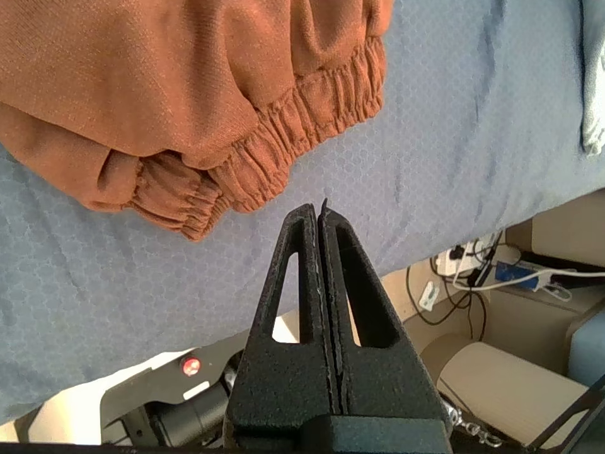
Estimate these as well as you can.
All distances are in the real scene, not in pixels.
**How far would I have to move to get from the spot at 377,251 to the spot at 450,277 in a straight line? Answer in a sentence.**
Taking depth into account, the spot at 377,251 and the spot at 450,277 are 102.3 centimetres apart.

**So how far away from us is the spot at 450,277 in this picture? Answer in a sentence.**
The range from the camera to the spot at 450,277 is 125.7 centimetres.

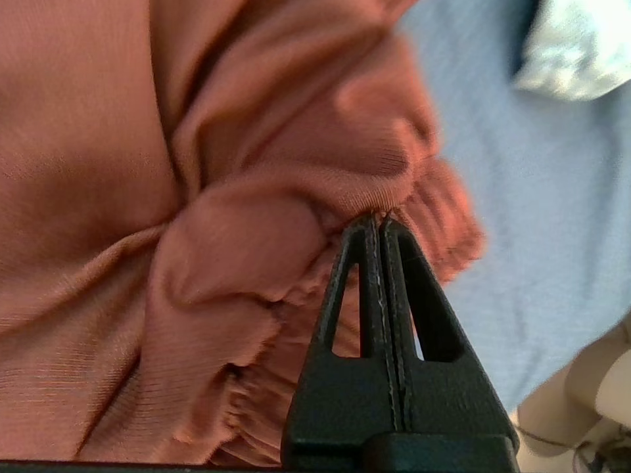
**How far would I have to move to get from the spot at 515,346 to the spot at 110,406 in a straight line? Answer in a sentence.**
Taking depth into account, the spot at 515,346 and the spot at 110,406 are 20.7 centimetres apart.

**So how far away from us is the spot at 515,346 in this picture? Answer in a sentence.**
The range from the camera to the spot at 515,346 is 23.7 centimetres.

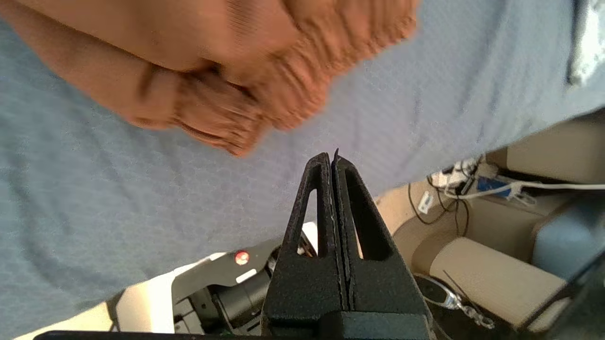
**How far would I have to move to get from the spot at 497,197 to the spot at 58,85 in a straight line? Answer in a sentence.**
Taking depth into account, the spot at 497,197 and the spot at 58,85 are 141.1 centimetres apart.

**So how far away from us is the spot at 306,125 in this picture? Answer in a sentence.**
The range from the camera to the spot at 306,125 is 20.1 centimetres.

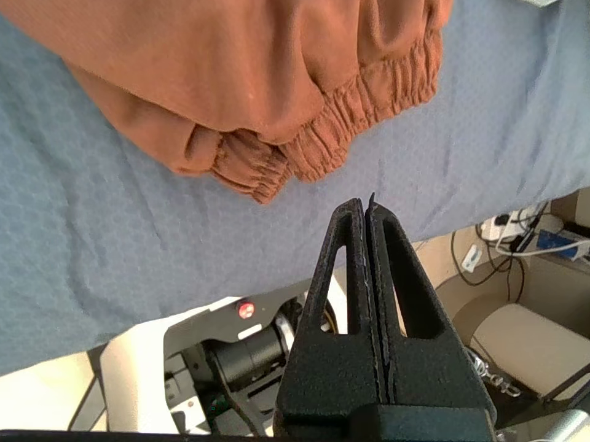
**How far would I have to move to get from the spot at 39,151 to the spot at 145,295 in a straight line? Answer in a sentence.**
Taking depth into account, the spot at 39,151 and the spot at 145,295 are 10.2 centimetres apart.

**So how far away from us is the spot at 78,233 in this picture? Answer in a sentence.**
The range from the camera to the spot at 78,233 is 21.4 centimetres.

